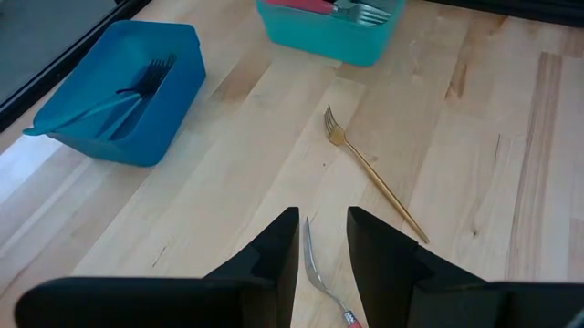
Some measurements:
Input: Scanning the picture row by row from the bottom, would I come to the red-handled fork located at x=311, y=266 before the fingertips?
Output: yes
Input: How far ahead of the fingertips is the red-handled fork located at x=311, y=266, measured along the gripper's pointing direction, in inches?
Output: 5.3
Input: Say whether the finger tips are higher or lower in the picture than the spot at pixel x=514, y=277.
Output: higher
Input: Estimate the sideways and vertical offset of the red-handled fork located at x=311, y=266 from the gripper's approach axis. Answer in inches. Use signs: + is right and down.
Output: [0.2, 5.1]
